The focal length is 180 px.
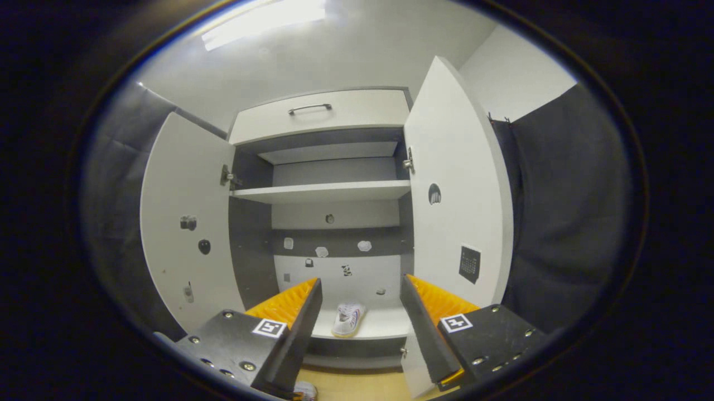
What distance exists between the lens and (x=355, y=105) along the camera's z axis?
1.432 ft

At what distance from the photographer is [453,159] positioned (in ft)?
0.640

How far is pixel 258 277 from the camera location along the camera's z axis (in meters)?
0.526

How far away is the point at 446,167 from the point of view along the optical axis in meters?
0.219

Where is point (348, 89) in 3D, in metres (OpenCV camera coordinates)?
(-0.029, -0.408, 0.455)

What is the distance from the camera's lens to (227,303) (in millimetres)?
315

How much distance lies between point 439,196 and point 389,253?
462mm

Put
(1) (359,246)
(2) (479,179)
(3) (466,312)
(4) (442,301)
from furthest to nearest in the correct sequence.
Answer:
(1) (359,246) → (2) (479,179) → (4) (442,301) → (3) (466,312)

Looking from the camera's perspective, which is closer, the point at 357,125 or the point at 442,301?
the point at 442,301

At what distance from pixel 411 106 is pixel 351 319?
73.1cm

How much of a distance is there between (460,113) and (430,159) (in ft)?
0.393

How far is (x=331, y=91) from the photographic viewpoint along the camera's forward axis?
456mm

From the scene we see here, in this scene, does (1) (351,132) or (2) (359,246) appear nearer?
(1) (351,132)

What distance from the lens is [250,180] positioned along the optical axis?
53.6 cm

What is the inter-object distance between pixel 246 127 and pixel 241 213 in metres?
0.314

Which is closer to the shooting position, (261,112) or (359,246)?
(261,112)

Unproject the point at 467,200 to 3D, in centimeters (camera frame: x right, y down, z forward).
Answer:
(11.9, -0.6, 17.1)

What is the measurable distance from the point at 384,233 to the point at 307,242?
30.4 centimetres

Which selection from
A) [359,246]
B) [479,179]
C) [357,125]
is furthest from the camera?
[359,246]

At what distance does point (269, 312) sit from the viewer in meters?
0.079

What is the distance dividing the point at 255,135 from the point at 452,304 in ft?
1.919

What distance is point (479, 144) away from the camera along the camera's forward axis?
0.441ft

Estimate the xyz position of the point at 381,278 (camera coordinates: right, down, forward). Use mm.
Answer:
(91, 320, 636)
